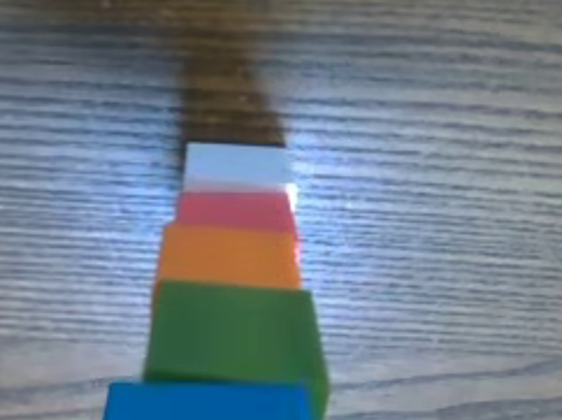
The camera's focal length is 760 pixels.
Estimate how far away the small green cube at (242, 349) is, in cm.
12.2
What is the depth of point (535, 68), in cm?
18.6
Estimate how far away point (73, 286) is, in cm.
21.5
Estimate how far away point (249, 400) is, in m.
0.092
